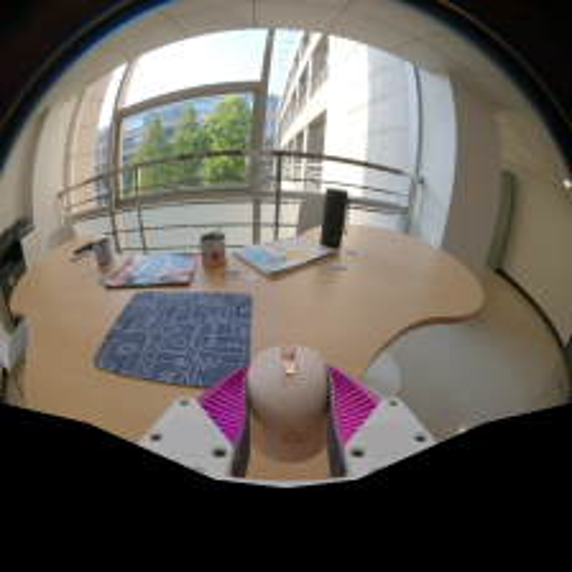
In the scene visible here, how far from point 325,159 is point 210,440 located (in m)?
1.969

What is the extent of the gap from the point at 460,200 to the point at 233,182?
2030 mm

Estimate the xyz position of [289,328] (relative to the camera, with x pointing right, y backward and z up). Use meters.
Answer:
(0.007, -0.420, -0.081)

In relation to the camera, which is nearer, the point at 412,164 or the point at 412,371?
the point at 412,371

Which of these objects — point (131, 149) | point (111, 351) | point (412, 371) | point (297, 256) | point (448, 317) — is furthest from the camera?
point (131, 149)

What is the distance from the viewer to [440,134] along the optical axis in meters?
1.286

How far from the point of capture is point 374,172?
1.881 m

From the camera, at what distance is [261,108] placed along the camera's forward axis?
1.425m

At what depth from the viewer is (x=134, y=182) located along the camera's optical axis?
5.209 ft

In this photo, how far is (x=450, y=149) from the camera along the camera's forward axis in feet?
4.055

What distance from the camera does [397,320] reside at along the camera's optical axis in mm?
453

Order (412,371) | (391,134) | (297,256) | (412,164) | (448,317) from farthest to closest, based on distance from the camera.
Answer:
1. (391,134)
2. (412,164)
3. (412,371)
4. (297,256)
5. (448,317)

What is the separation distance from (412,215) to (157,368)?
7.911 ft

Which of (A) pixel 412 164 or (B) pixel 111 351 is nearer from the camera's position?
(B) pixel 111 351

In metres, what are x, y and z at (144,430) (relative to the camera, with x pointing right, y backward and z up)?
(-0.193, -0.203, -0.197)

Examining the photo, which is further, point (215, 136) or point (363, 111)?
point (363, 111)

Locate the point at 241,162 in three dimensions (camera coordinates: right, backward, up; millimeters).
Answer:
(-389, -1699, 1065)

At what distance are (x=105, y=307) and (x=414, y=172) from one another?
2521 millimetres

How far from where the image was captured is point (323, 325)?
430mm

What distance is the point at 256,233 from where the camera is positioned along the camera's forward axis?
6.549 ft

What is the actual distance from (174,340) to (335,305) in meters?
0.344

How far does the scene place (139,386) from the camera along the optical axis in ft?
0.864

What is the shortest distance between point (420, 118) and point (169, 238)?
9.355ft
